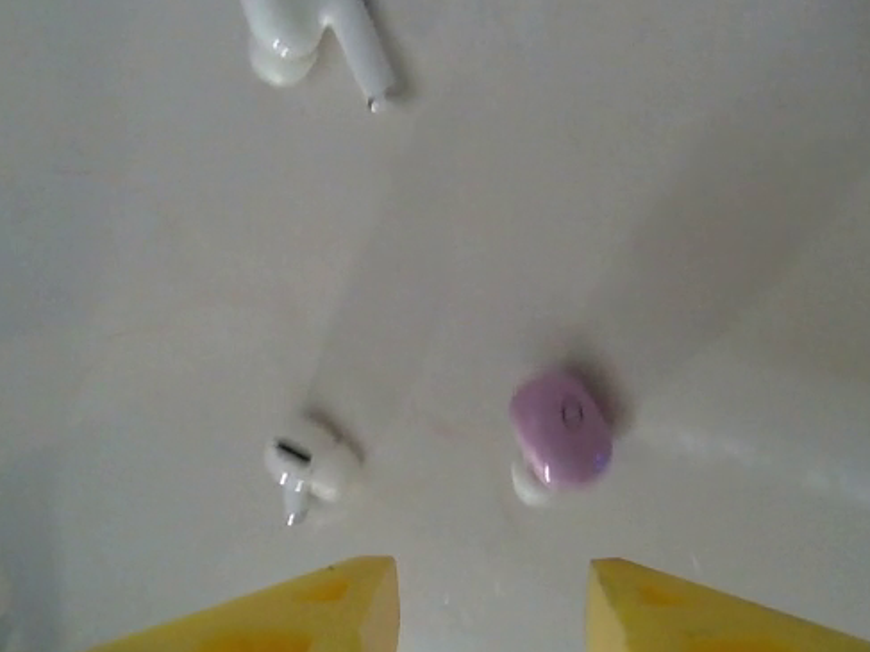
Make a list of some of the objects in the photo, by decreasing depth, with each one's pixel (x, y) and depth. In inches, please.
white earbud: [311, 465]; 6.3 in
purple earbud: [565, 442]; 4.8 in

